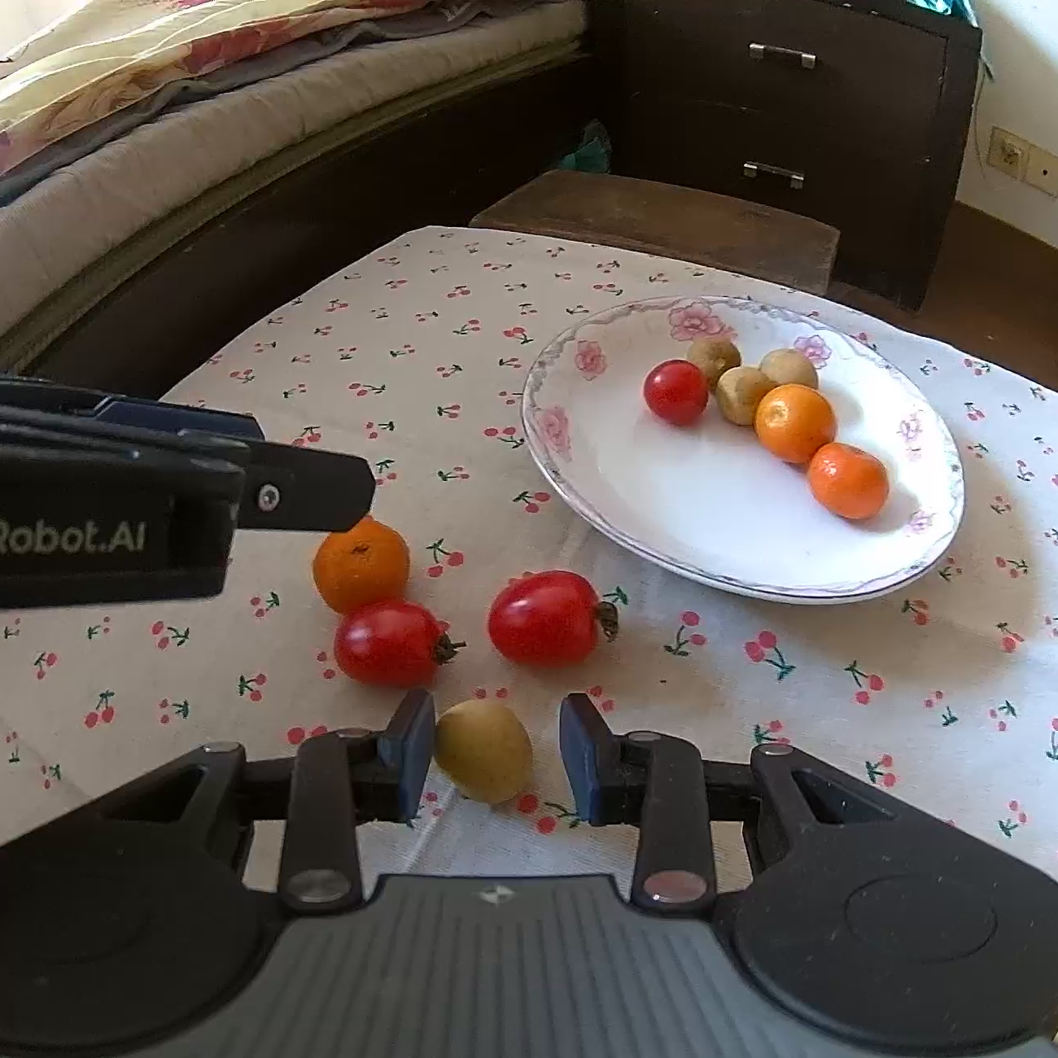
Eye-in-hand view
- Find the real distance, not the image one, between the rounder tomato near (548, 619) and the small red tomato near (675, 391). Report lengths in inches. Leave out the unit.
= 4.9
- Not the length, the width: how wide is the rounder tomato near (548, 619), in inches? Leave out the unit.
= 1.4
- Measured side to side, is the small yellow-green fruit near (484, 751) larger than 1.4in?
= nope
- From where the camera stands, is the small yellow-green fruit near (484, 751) or the rounder tomato near (548, 619) closer?
= small yellow-green fruit
- What's the distance from my viewpoint to the small red tomato near (675, 391), in inches? Leave out the unit.
= 9.5
- How far into the scene is the table near (857, 733), counting from the camera, in inches? Leave out the unit.
= 6.6
